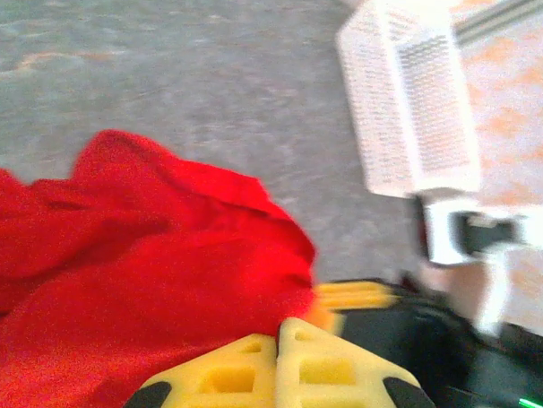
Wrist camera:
I want the depth gap: how far behind the spot at pixel column 194, row 95 is the spot at pixel column 386, row 30? Reply in plain English. -> Around 3.5 inches, I think.
Which is closer: the spot at pixel column 358, row 307, the spot at pixel column 467, row 383? Reply in plain English. -> The spot at pixel column 467, row 383, by the look of it.
Find the depth of the spot at pixel column 374, row 27. Reply in plain English. -> Roughly 19.7 inches from the viewpoint.
What's the camera depth reading for the spot at pixel column 398, row 267? Reply in plain English. -> Around 24.8 inches.
what is distance of the spot at pixel column 413, row 5 to the camera
Reply in plain English. -> Roughly 23.4 inches from the viewpoint.
How far off is the spot at pixel column 194, row 95 from the spot at pixel column 374, row 27? Reply in plain English. -> Roughly 11.3 inches.
Q: distance between the spot at pixel column 386, row 30 and the spot at pixel column 358, row 307? Reply in plain English. -> Somewhere around 17.0 inches.
